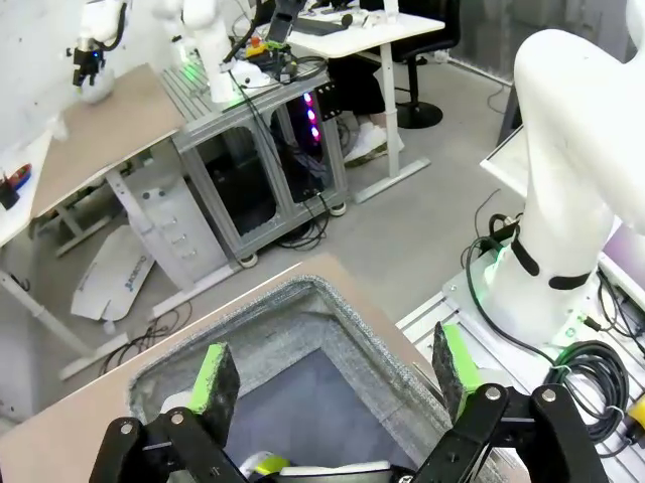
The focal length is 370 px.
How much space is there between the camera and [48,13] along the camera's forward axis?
4.934 feet

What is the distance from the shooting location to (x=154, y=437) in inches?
3.51

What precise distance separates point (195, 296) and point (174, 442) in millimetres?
1593

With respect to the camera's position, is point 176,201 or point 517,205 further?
point 517,205

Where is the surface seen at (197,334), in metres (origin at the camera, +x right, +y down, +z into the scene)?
(-0.116, 0.081, 0.318)

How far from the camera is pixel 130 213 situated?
1.204m

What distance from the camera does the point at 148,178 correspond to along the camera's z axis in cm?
149.1

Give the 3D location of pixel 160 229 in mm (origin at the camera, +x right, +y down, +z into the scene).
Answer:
(-655, -72, 1384)

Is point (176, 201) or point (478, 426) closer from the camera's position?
point (478, 426)

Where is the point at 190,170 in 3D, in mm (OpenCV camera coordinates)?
(-473, -278, 1241)

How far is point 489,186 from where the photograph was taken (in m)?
1.703

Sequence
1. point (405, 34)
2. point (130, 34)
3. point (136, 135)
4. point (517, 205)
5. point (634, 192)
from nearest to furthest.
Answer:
point (634, 192)
point (136, 135)
point (405, 34)
point (517, 205)
point (130, 34)

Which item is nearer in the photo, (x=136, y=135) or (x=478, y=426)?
(x=478, y=426)

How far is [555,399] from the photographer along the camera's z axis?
85 millimetres

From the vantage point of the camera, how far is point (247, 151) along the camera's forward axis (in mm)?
1877

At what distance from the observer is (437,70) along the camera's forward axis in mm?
2683

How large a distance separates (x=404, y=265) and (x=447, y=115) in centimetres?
127.0

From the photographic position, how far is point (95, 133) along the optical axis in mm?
1163

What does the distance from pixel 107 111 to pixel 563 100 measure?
63.54 inches

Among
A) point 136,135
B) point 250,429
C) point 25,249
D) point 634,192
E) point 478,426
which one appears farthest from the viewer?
point 25,249

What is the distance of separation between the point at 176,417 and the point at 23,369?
2.039 meters

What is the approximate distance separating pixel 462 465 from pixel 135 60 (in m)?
2.649

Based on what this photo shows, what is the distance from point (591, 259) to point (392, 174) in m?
1.523
